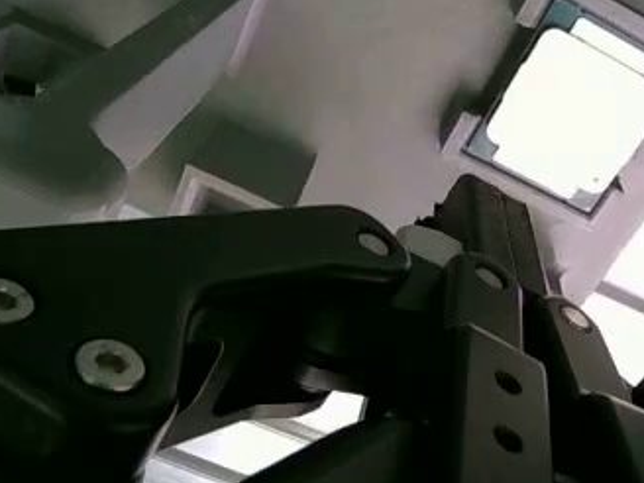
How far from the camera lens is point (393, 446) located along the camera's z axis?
0.09m

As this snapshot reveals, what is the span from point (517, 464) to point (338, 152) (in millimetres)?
187

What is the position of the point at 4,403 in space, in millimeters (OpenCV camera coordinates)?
(-28, 15, 73)

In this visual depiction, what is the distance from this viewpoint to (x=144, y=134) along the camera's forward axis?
0.563 feet

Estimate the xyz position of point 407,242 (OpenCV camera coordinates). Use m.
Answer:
(0.015, 0.000, 0.137)

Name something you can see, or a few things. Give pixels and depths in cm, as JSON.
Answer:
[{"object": "cpu", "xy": [566, 116], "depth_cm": 22.4}]

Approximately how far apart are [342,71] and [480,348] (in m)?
0.16

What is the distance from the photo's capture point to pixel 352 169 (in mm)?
260

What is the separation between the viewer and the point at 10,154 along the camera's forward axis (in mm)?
118

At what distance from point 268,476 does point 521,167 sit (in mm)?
178

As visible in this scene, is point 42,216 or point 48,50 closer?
point 42,216

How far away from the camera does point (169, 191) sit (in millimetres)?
277

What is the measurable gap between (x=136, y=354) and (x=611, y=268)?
224mm

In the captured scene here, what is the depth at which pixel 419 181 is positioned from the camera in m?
0.26

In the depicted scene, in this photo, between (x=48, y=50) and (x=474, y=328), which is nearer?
(x=474, y=328)

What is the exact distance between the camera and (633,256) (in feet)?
0.87

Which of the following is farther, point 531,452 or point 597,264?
point 597,264

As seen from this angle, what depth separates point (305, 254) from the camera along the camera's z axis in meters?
0.11
